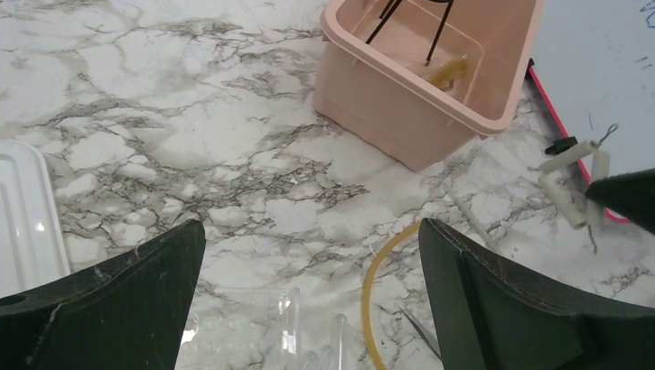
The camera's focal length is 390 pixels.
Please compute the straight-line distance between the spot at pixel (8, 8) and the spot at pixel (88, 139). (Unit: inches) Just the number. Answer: 8
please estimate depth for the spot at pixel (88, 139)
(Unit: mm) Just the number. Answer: 398
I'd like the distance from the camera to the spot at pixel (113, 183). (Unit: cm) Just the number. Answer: 39
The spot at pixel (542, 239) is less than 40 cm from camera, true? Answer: No.
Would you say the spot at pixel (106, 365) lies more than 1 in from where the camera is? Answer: Yes.
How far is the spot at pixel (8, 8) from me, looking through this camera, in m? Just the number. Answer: 0.43
